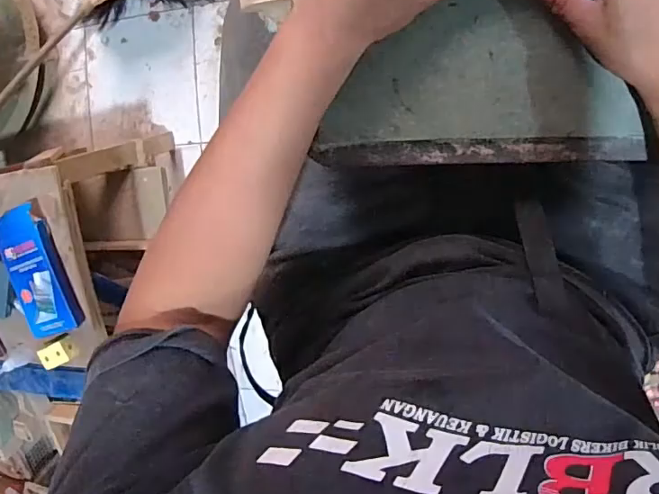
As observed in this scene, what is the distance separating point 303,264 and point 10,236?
48.3 centimetres

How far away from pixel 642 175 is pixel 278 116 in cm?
32.4

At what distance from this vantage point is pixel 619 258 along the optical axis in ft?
1.461

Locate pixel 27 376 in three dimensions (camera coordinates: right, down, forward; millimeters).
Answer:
(-508, 222, 811)

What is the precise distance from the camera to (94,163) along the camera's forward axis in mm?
932

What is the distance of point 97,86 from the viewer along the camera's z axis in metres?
1.181

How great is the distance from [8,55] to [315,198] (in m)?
0.996

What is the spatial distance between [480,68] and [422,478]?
28.6cm

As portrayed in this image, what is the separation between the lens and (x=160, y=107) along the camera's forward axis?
1.162 m

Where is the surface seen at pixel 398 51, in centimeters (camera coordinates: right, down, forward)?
(4.9, -14.5, 39.3)

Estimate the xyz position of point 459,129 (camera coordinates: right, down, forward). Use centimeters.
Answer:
(9.6, -8.7, 39.9)

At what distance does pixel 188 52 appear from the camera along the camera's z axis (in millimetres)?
1125

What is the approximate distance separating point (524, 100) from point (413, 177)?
0.120 meters

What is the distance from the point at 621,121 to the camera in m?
0.374

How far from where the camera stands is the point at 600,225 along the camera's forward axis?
0.446 meters

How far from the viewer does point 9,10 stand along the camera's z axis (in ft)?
3.497

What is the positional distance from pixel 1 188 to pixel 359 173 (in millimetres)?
588

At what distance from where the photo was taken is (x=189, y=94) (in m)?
1.150
